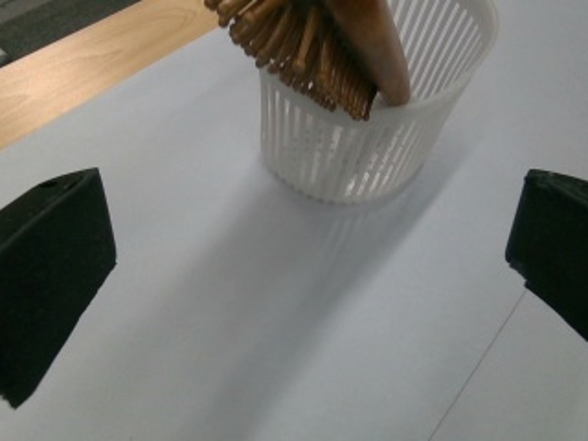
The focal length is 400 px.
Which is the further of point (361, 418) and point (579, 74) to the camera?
point (579, 74)

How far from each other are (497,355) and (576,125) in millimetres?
204

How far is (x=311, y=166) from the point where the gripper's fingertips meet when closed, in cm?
12.1

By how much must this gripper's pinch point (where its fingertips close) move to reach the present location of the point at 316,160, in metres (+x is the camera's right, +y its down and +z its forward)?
(0.010, -0.028, 0.112)

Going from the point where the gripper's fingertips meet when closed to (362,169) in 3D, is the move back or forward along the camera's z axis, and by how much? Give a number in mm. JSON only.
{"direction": "forward", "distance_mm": 109}

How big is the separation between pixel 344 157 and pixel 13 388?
0.174 metres

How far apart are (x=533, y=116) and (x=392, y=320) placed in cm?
20.9

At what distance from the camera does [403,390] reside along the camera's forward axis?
20.5cm

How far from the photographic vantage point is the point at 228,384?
0.199 m

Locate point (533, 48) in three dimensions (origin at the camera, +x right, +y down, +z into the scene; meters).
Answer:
(0.211, -0.151, 0.354)

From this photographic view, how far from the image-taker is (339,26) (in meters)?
0.119

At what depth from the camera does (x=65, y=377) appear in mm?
193

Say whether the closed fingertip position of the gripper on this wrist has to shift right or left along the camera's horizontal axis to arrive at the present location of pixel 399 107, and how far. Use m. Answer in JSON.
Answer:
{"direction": "right", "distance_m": 0.043}

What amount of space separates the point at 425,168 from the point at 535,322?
11.6 centimetres

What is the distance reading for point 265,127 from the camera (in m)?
0.233

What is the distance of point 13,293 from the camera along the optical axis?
0.059 meters

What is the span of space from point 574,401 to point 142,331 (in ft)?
0.751

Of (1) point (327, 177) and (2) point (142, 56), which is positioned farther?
(2) point (142, 56)

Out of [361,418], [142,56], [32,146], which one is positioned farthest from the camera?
[142,56]

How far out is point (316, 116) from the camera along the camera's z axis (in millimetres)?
185

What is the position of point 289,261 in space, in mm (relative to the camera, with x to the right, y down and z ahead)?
(-3, 24, 234)

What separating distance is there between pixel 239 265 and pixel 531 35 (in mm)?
339

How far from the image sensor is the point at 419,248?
24.6 cm

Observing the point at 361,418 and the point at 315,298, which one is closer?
the point at 361,418

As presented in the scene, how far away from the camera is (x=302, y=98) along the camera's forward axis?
0.594 feet

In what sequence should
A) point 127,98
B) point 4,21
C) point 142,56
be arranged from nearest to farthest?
point 127,98 < point 142,56 < point 4,21

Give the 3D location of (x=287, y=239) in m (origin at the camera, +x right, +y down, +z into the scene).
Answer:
(-0.004, 0.012, 0.241)
